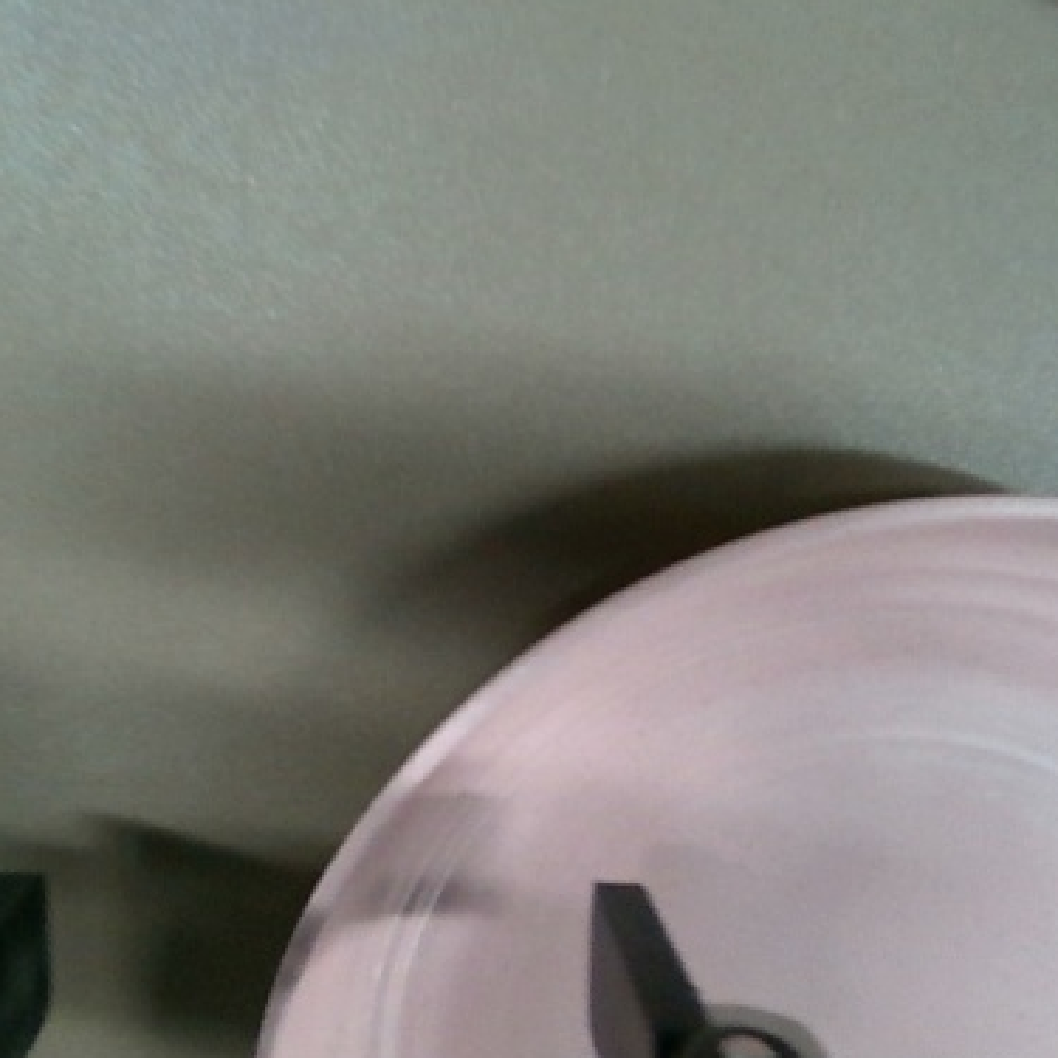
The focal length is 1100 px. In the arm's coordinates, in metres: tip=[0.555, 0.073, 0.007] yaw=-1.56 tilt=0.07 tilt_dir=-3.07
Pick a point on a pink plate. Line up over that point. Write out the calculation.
Pink plate: at (926, 763)
Spot straight below the gripper: (318, 956)
Offset right in the picture ≈ 0.096 m
Offset up in the picture ≈ 0.024 m
Picture right, in the arm's axes = (cos(yaw), sin(yaw)) = (cos(-1.56), sin(-1.56)) = (0.011, -1.000)
Picture up, in the arm's axes = (-sin(yaw), cos(yaw)) = (1.000, 0.011)
Move = offset right * picture right + offset up * picture up = 0.096 * (0.011, -1.000) + 0.024 * (1.000, 0.011) = (0.025, -0.096) m
Target = tip + move = (0.555, 0.073) + (0.025, -0.096) = (0.580, -0.023) m
Distance to move = sqrt(0.025^2 + (-0.096)^2) = 0.099 m
Lined up already (within 0.02 m)? 0.099 >= 0.02, so no
